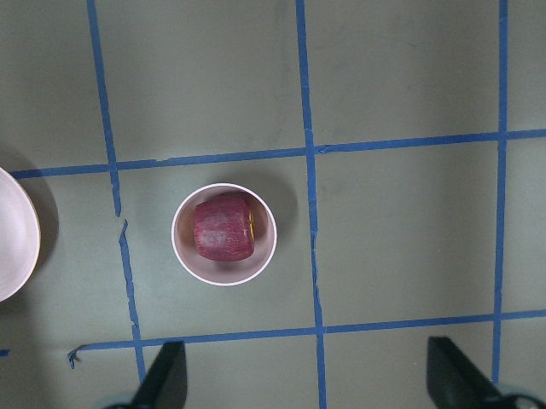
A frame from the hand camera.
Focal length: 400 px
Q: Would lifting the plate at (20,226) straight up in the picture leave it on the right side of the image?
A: no
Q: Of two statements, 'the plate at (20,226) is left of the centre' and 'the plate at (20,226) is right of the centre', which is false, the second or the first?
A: the second
